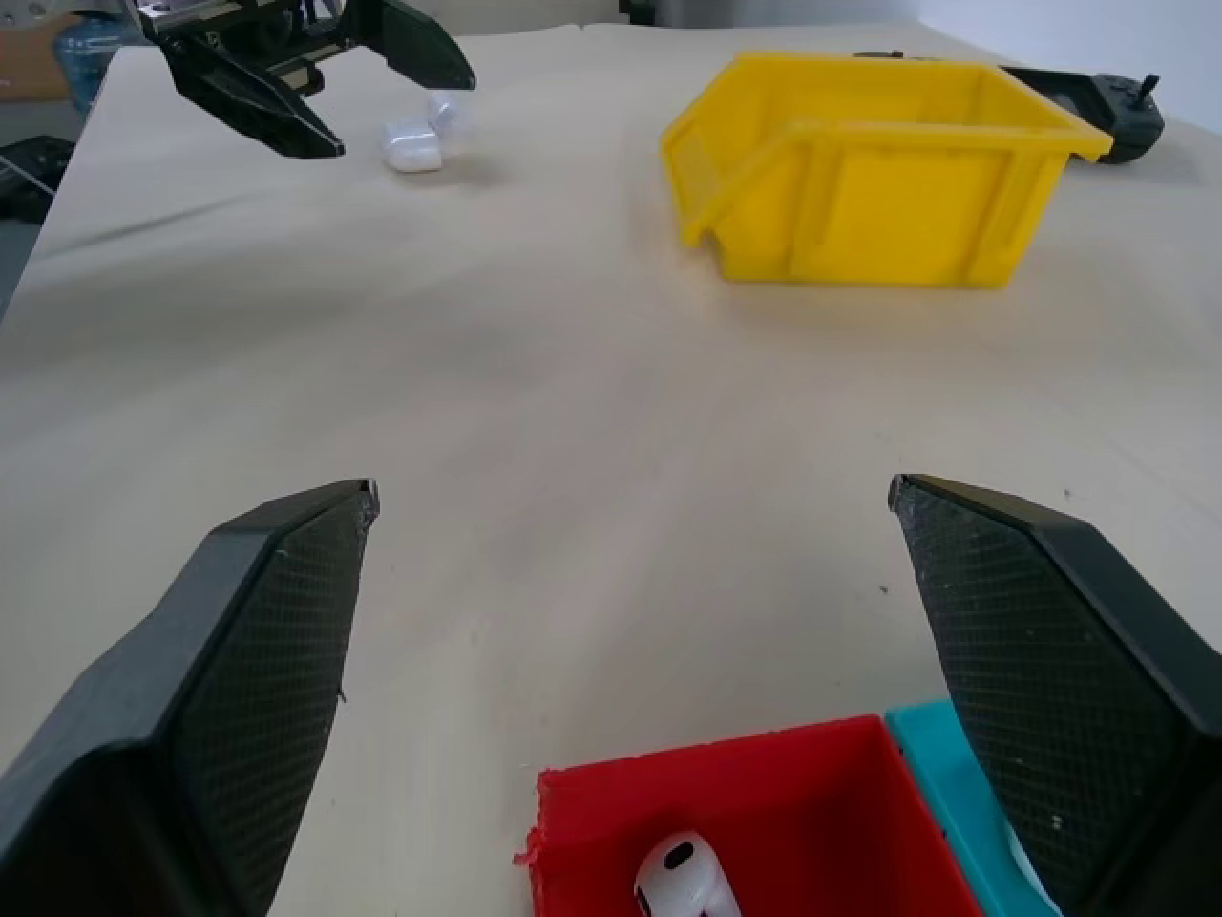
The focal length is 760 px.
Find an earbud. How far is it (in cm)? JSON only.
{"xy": [680, 879], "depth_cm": 13.9}
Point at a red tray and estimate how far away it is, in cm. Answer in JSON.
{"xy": [766, 816], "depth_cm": 15.9}
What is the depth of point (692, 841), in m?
0.144
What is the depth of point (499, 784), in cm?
17.0
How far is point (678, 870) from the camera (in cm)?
14.2
